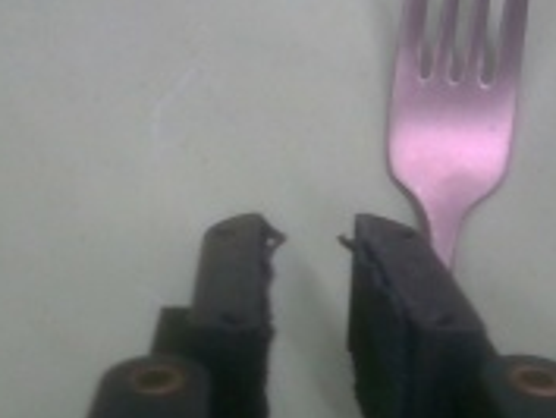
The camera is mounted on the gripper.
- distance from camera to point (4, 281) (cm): 13.6
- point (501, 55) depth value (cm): 13.7
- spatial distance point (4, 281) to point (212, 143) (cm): 5.1
